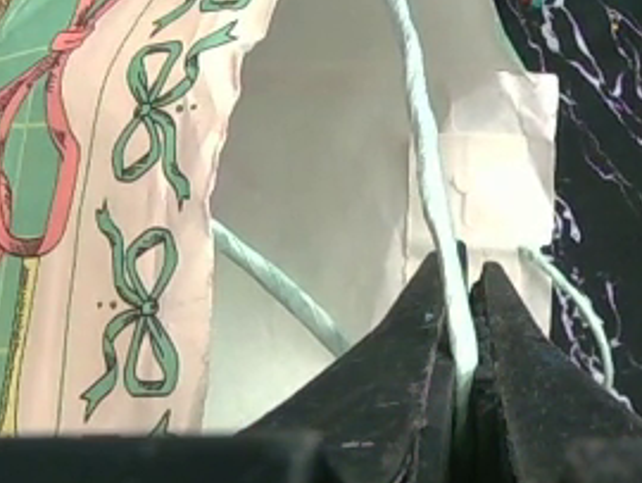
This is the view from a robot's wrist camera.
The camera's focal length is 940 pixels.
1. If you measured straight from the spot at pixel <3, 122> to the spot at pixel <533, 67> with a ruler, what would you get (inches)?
18.3 in
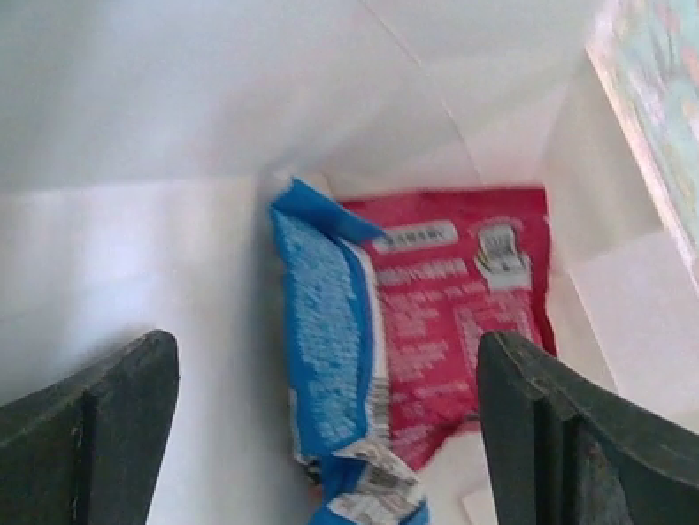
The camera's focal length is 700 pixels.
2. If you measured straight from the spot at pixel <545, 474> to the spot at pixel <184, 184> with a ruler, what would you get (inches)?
6.0 in
